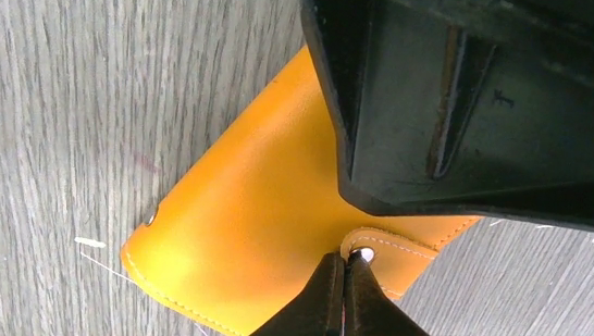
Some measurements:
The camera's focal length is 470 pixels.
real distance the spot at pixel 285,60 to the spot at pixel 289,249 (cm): 6
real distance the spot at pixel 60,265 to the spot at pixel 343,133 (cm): 11
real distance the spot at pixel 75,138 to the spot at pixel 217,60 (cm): 5
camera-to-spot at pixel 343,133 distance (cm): 10
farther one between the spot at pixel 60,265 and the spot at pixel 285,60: spot at pixel 60,265
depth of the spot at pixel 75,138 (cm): 14
